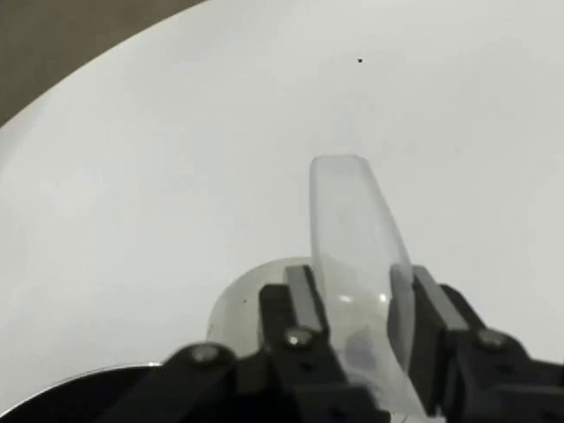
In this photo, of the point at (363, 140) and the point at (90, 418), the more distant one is the point at (363, 140).
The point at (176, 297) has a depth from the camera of 40.3cm.
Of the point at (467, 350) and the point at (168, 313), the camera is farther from the point at (168, 313).
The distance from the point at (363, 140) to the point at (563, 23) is 15.8cm.
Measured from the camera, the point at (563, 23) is 45.1cm away.
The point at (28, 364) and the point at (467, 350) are 34.2cm apart.
